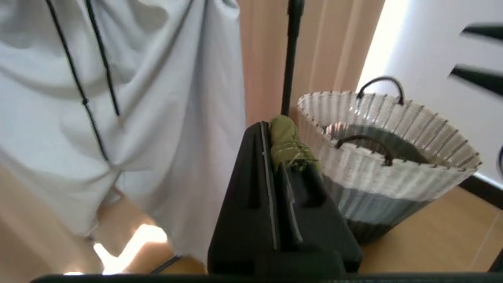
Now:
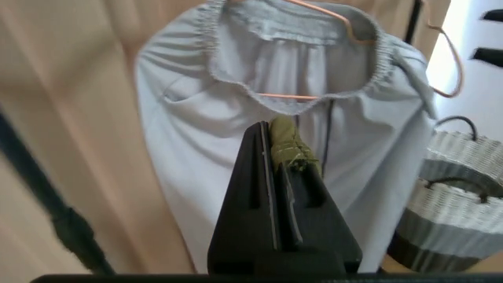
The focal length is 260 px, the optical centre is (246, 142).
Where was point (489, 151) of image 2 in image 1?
[413, 116]
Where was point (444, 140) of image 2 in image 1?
[372, 103]
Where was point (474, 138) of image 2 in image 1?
[401, 102]
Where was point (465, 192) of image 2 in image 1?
[372, 153]
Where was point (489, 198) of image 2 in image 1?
[394, 160]
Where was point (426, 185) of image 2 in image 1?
[335, 145]
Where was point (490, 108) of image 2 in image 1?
[430, 76]
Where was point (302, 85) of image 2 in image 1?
out of view
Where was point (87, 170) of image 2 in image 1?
out of view
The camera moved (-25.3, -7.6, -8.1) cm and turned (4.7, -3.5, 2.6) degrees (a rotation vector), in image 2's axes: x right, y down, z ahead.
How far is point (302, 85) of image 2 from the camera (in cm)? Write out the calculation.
Same point in image 1: out of view, so can't triangulate
Depth ~ 36.9 cm
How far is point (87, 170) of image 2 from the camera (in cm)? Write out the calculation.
Same point in image 1: out of view, so can't triangulate
Depth ~ 52.4 cm
